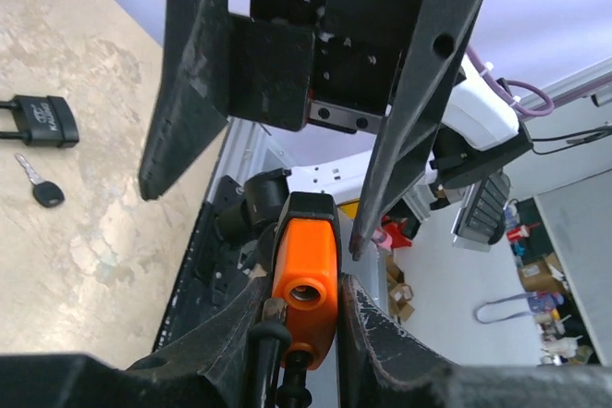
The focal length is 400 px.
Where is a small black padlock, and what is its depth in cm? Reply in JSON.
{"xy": [44, 119], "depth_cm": 41.8}
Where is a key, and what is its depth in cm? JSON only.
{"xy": [47, 192], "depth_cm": 41.4}
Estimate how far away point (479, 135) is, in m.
0.434
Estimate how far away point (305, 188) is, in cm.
52.7
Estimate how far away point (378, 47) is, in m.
0.184
